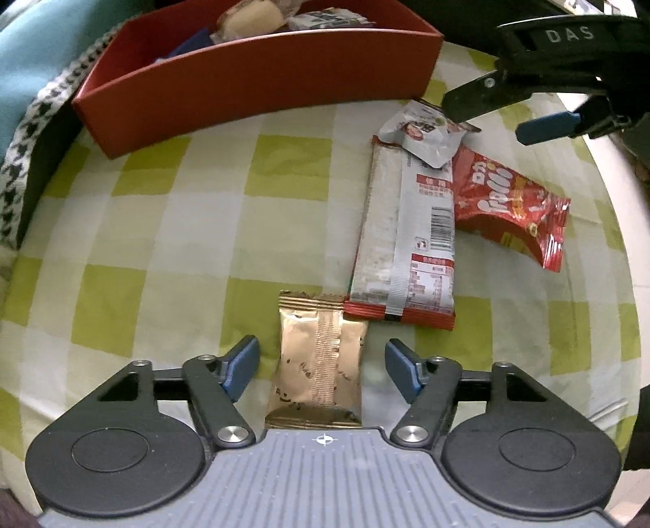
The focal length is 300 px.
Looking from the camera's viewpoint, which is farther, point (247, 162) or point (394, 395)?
point (247, 162)

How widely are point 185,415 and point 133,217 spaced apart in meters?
0.149

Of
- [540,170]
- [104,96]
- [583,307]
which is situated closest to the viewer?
[104,96]

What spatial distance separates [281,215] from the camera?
0.206 metres

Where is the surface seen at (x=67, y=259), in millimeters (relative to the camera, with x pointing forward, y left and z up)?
(187, 209, 20)

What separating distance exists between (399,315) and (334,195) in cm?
9.6

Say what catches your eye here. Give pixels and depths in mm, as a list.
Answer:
- gold foil packet (320, 365): 156 mm
- red cardboard box (259, 76): 199 mm

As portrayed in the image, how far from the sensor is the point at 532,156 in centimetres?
24.4

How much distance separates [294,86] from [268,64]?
33mm

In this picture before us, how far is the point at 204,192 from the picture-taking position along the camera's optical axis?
20.9 centimetres

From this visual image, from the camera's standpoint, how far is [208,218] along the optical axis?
20.3 centimetres

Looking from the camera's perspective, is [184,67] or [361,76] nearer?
[184,67]

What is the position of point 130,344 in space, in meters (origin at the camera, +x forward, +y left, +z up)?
(0.172, 0.127, -0.039)

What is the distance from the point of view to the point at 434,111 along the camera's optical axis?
0.230 metres

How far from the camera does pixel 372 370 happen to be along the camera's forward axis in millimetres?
176

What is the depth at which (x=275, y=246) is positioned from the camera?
199 millimetres

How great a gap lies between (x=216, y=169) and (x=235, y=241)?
0.066 meters

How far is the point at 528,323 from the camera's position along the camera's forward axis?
7.57 inches
